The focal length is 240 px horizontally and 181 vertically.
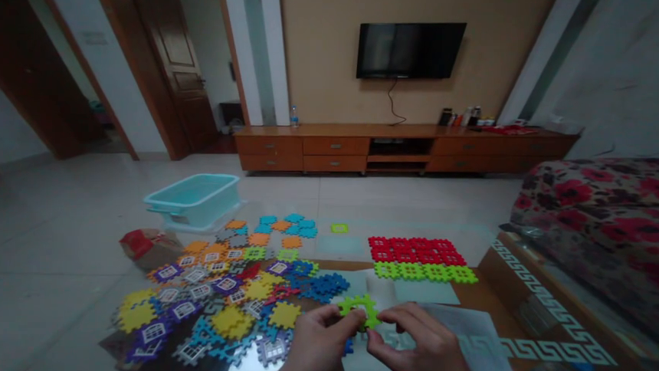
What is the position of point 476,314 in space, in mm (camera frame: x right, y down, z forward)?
(473, 550, 759)

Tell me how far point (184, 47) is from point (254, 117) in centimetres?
139.9

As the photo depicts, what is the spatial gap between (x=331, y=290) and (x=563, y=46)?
8.051 ft

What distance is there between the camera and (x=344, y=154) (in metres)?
1.828

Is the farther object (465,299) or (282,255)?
(465,299)

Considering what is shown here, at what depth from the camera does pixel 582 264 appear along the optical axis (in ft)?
3.040

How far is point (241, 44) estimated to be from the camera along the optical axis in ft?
5.657

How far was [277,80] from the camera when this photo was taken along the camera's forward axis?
6.217ft

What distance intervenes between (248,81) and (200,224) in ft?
5.806

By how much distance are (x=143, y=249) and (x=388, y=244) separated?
102.2cm

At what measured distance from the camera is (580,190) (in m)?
0.945

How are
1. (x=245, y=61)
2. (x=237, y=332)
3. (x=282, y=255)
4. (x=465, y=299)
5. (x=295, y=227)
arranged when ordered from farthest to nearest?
(x=245, y=61)
(x=465, y=299)
(x=295, y=227)
(x=282, y=255)
(x=237, y=332)

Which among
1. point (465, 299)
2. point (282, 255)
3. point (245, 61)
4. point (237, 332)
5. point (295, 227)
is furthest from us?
point (245, 61)

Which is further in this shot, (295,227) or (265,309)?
(295,227)

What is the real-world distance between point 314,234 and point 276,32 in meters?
1.908

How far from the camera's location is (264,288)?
48.7cm

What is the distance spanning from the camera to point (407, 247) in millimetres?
629

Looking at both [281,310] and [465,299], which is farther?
[465,299]

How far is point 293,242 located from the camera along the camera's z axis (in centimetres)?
64.0

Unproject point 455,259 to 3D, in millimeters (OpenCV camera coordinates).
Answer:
(311, 240, 586)

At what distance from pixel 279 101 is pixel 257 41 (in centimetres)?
52.2

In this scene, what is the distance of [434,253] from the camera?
0.605 metres

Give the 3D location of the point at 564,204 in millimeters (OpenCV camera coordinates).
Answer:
(940, 100, 977)
